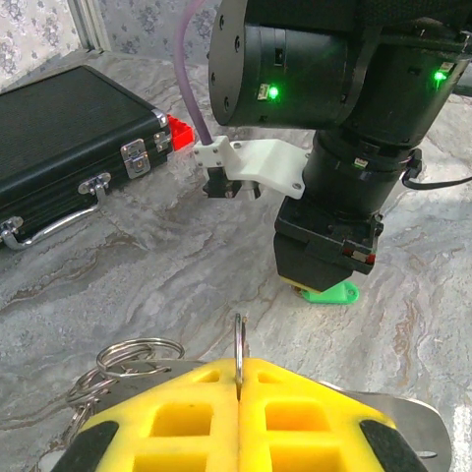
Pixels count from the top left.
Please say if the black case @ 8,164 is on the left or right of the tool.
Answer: Left
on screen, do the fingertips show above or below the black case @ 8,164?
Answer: Below
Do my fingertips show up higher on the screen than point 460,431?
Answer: Yes
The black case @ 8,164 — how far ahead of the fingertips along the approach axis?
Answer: About 0.287 m
